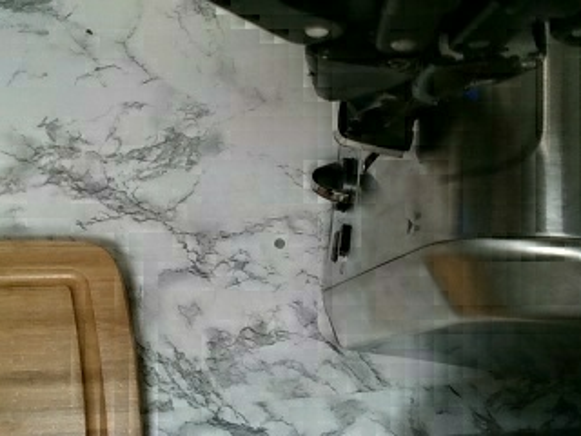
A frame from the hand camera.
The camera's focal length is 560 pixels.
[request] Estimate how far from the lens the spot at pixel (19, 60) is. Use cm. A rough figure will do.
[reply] 33
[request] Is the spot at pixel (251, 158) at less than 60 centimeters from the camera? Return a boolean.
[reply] True
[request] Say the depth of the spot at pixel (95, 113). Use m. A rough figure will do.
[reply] 0.33
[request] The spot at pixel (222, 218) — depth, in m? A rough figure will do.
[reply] 0.33
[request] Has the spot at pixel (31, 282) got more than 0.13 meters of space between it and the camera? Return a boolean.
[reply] True
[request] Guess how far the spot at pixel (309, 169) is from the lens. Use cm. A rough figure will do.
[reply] 34
